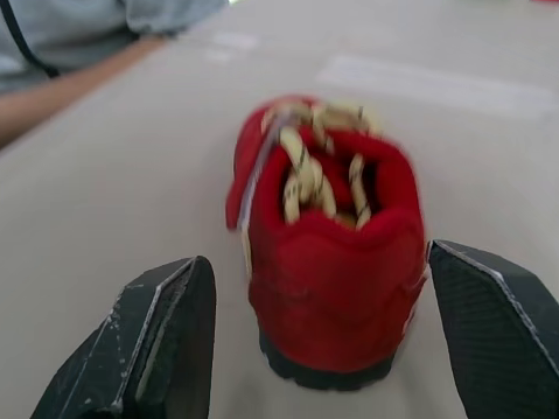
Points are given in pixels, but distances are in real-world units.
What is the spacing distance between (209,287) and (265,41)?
0.296 meters

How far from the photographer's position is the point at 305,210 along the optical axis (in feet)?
0.460

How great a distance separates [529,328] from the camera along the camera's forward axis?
0.209ft

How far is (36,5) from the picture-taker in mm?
447

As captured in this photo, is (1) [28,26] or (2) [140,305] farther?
(1) [28,26]

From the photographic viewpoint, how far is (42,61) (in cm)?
48.4

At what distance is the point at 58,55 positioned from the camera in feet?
1.578

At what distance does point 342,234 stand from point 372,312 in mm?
26

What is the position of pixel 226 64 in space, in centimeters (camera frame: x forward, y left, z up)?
(32.3, 3.6, 9.9)

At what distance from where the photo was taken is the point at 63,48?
0.478 metres

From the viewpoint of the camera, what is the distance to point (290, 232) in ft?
0.392

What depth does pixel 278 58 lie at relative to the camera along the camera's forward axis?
0.328 m

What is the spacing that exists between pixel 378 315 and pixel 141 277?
0.071 meters

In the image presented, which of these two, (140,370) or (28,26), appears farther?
(28,26)

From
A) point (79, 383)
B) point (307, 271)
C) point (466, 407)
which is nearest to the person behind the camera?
point (79, 383)

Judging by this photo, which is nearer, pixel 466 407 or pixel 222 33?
pixel 466 407

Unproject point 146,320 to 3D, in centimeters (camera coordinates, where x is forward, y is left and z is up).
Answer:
(6.7, 1.9, -1.6)

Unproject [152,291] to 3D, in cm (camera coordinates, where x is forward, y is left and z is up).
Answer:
(7.3, 2.0, -1.3)

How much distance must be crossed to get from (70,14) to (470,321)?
495mm

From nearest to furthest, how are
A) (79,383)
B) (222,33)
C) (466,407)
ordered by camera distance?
1. (79,383)
2. (466,407)
3. (222,33)

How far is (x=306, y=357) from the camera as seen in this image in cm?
13.2

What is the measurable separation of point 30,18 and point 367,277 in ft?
1.549

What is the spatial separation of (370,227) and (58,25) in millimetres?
458
